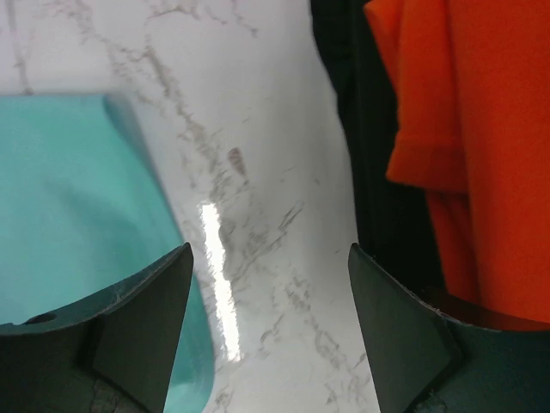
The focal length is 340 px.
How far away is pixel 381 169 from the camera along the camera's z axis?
0.413 feet

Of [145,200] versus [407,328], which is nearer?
[407,328]

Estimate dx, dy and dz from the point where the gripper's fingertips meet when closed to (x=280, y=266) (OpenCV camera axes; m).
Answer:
(0.006, 0.010, 0.026)

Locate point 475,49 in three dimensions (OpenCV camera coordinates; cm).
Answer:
(5.1, -4.0, 8.4)

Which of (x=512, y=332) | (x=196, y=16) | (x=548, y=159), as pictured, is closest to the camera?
(x=512, y=332)

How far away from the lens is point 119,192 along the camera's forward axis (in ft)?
0.596

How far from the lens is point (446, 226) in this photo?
0.114 metres

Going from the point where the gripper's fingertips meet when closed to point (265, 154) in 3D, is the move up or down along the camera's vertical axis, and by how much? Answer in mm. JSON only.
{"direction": "up", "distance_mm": 47}

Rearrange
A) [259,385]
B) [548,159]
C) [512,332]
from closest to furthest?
[512,332] → [548,159] → [259,385]

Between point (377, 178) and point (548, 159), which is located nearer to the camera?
point (548, 159)

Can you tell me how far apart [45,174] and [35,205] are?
1.9cm

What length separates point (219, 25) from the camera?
16.3 centimetres

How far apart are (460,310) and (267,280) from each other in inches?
4.33

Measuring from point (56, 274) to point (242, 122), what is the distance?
0.136 m

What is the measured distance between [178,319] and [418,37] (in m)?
0.125

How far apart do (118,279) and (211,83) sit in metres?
0.115

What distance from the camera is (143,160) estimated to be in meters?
0.177

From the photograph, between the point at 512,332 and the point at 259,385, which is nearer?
the point at 512,332

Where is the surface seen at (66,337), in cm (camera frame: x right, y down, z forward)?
(-3.8, 2.4, 6.1)

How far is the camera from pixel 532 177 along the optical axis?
0.274 ft

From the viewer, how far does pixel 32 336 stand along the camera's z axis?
52 mm

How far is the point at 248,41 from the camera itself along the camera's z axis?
16.2 centimetres

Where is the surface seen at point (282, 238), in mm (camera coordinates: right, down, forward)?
(5, 16, 173)

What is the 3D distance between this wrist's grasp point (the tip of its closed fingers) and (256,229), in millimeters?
28

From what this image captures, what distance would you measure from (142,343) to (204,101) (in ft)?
0.388

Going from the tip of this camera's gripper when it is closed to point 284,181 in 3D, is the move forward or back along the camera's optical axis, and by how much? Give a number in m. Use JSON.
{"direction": "forward", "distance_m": 0.020}

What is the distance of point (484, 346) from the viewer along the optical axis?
54 mm
